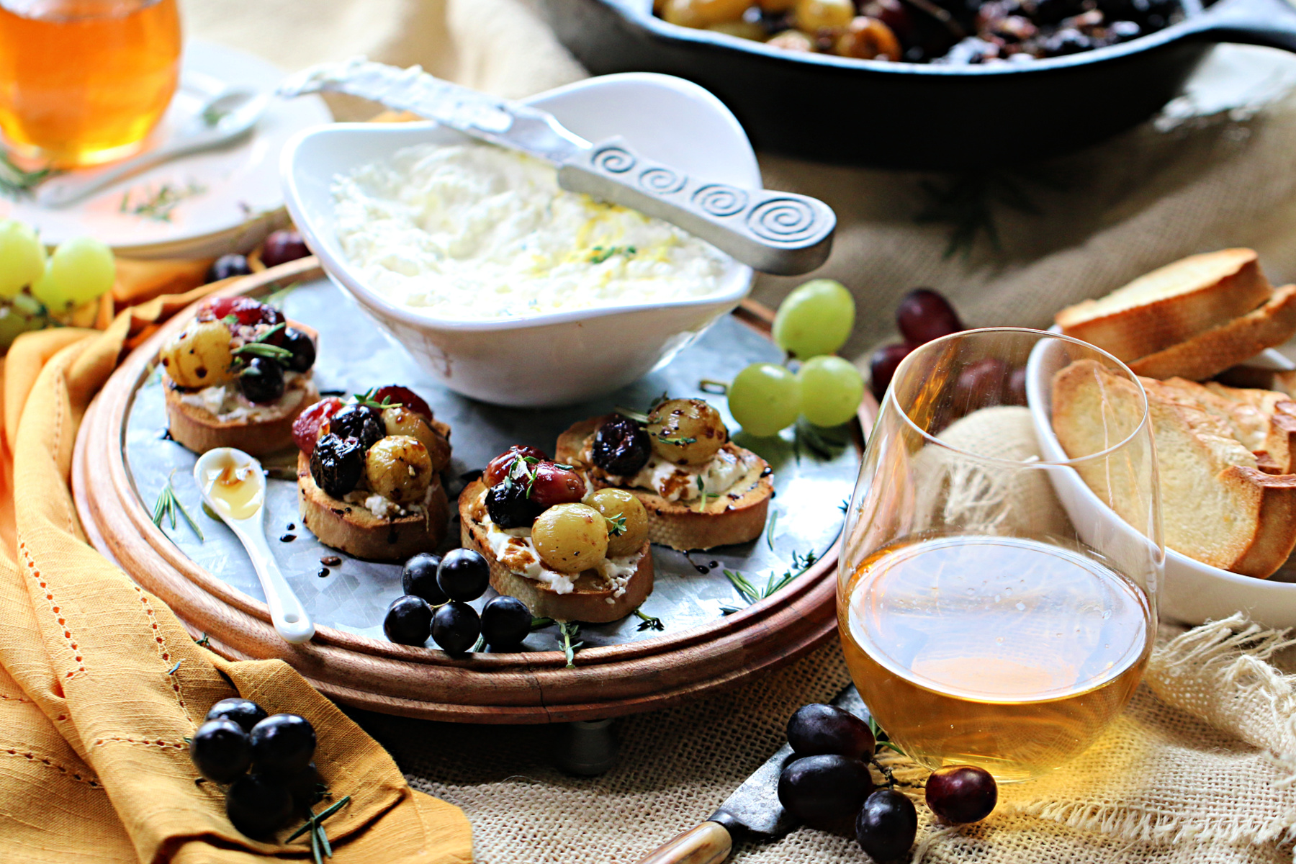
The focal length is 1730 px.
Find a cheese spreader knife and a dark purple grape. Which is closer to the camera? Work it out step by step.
Cheese spreader knife: at (600, 167), depth ≈ 62.0 cm
Dark purple grape: at (824, 788), depth ≈ 49.8 cm
Compare the depths: 49.8 < 62.0
Closer to the camera: dark purple grape
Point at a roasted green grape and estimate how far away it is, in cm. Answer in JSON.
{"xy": [686, 432], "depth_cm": 56.6}
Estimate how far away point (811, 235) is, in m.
0.58
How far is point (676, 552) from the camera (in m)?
0.57
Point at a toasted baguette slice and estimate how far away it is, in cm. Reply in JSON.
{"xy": [685, 515], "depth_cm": 56.2}
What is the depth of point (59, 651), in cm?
51.1
